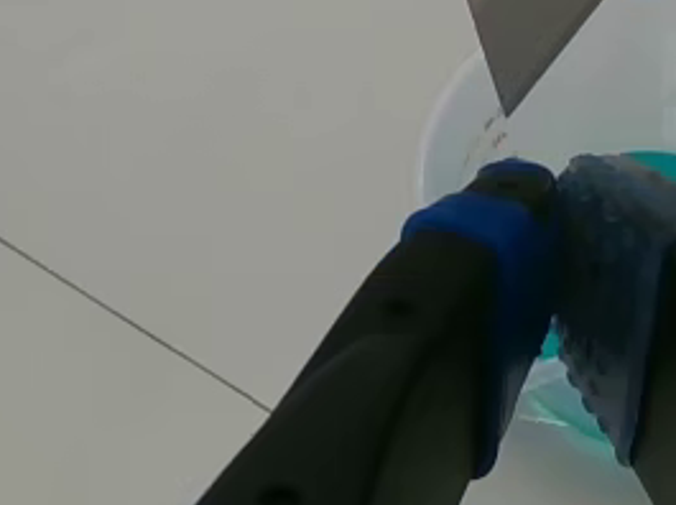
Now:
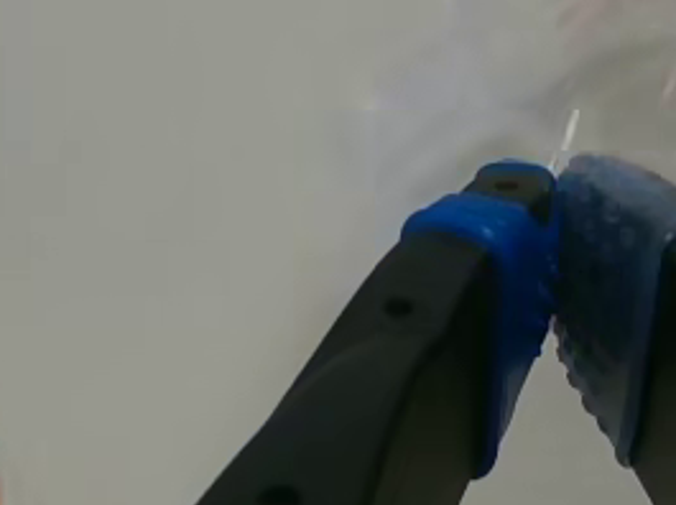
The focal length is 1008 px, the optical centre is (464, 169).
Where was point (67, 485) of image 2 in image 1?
out of view
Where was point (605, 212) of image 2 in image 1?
on the gripper
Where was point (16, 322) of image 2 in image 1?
out of view
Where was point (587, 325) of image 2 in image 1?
on the gripper
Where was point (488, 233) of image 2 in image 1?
on the gripper
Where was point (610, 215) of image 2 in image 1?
on the gripper
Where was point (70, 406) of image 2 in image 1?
out of view
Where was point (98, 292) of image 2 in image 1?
out of view
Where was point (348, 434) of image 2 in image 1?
on the gripper
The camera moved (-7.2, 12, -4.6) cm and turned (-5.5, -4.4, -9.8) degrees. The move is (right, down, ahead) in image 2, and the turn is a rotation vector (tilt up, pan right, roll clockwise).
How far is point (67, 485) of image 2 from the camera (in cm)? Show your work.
Match in image 1: out of view, so can't triangulate
Depth by eye: about 29.4 cm
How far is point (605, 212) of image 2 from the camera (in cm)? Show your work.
Match in image 1: it moves with the camera, so can't triangulate
Depth by eye: about 10.3 cm
